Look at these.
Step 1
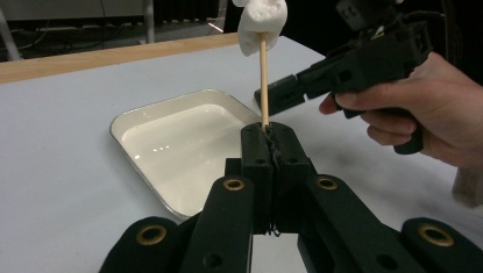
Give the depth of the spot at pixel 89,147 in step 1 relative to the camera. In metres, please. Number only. 0.242
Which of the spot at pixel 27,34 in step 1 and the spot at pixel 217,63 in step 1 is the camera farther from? spot at pixel 27,34 in step 1
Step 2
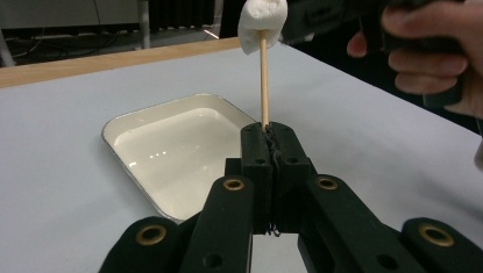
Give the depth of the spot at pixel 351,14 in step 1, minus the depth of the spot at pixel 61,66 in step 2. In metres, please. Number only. -0.167
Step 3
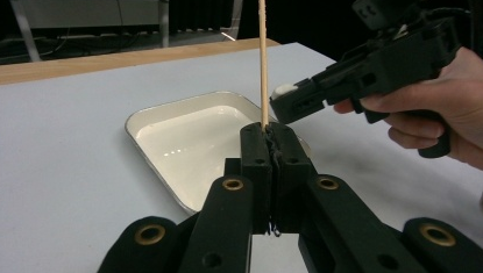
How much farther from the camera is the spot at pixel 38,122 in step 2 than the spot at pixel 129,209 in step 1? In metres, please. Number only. 0.058
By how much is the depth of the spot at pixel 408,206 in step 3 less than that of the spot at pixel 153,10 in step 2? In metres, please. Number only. 1.780
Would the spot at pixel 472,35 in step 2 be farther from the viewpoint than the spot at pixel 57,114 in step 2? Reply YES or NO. NO
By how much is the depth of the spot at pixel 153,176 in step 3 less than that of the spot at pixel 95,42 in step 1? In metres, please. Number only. 1.489
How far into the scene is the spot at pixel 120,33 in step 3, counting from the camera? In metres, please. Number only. 1.924
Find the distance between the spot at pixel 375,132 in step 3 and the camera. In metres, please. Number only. 0.350
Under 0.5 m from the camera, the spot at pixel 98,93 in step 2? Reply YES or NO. YES
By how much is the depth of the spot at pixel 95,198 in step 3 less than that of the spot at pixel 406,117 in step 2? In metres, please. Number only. 0.224
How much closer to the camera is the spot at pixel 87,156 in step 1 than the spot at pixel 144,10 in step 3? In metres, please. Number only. 1.349
